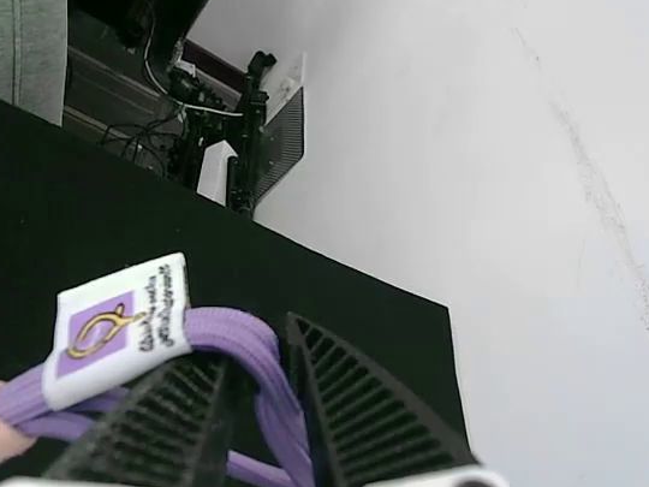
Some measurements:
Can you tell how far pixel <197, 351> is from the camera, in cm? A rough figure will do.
It's roughly 11 cm from the lens.
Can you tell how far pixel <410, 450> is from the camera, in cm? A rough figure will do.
It's roughly 9 cm from the lens.
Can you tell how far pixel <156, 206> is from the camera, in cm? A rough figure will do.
It's roughly 48 cm from the lens.
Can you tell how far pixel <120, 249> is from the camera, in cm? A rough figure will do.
It's roughly 44 cm from the lens.
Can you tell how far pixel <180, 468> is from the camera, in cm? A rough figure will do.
It's roughly 9 cm from the lens.
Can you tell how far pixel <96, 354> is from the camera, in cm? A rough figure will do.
It's roughly 12 cm from the lens.
